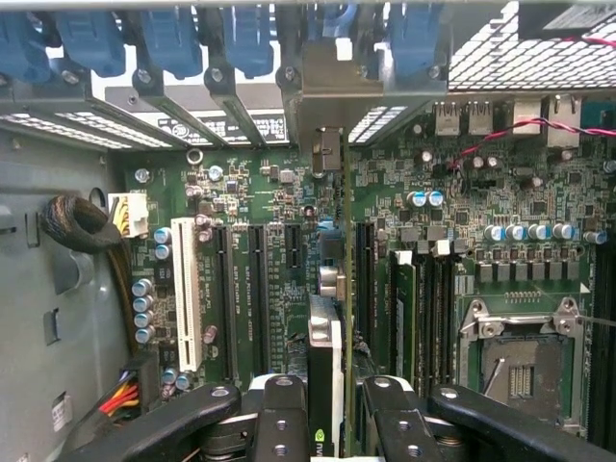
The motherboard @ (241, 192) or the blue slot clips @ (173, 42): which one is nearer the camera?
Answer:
the blue slot clips
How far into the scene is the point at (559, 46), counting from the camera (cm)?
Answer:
13cm
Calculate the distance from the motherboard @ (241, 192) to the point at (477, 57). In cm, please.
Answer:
13cm
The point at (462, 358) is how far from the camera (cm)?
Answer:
23cm
